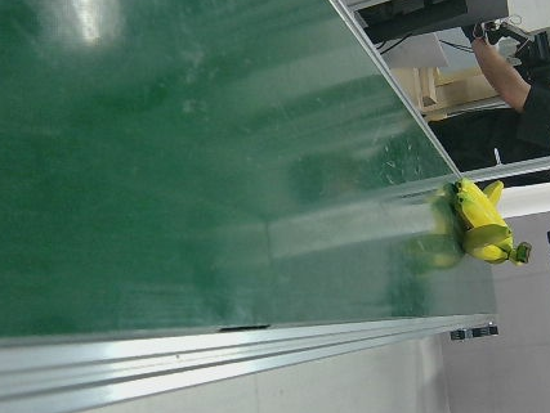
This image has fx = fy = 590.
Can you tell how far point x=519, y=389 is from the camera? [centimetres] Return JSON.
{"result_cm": 157}
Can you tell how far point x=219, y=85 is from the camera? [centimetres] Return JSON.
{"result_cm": 27}
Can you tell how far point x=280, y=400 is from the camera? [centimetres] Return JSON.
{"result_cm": 73}
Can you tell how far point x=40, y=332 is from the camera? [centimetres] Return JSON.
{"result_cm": 15}
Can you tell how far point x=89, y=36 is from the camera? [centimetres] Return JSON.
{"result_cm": 19}
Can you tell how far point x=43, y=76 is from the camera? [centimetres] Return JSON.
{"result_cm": 17}
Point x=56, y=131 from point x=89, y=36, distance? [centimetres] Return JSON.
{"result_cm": 4}
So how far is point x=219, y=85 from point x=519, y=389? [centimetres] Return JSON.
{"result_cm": 158}
